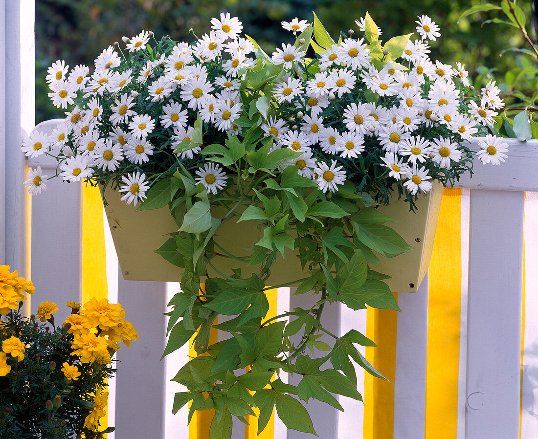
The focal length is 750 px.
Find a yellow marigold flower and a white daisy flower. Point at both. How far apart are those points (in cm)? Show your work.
Yellow marigold flower: at (102, 313), depth ≈ 116.9 cm
White daisy flower: at (134, 187), depth ≈ 108.2 cm
Gap across the image ≈ 20.1 cm
Depth gap = 116.9 - 108.2 = 8.7 cm
Straight-line distance = √(gap across the image² + depth gap²) = √(20.1² + 8.7²) = 21.9 cm
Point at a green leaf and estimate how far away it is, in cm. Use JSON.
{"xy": [479, 9], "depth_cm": 146.6}
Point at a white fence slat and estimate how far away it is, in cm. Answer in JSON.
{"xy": [493, 315], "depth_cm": 132.5}
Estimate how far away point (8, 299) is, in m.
1.121
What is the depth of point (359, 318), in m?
1.374
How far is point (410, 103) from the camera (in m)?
1.087
